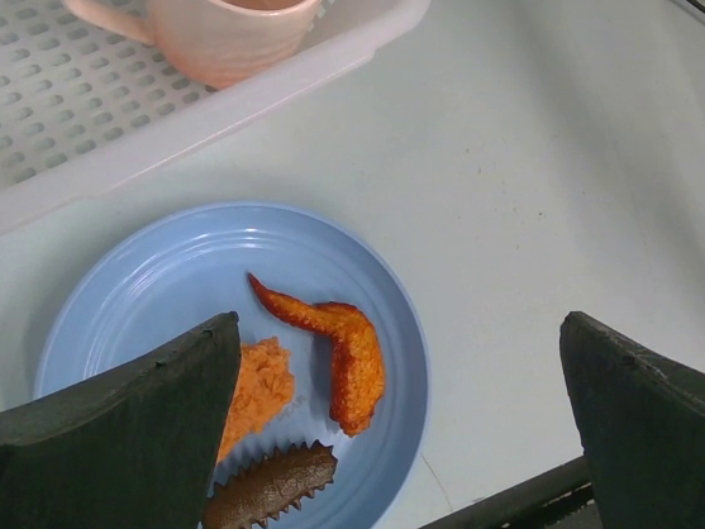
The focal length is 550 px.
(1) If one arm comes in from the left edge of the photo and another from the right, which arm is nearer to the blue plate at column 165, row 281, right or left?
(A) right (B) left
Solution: (B)
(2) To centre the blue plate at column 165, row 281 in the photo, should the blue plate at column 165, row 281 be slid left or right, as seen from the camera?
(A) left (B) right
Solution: (B)
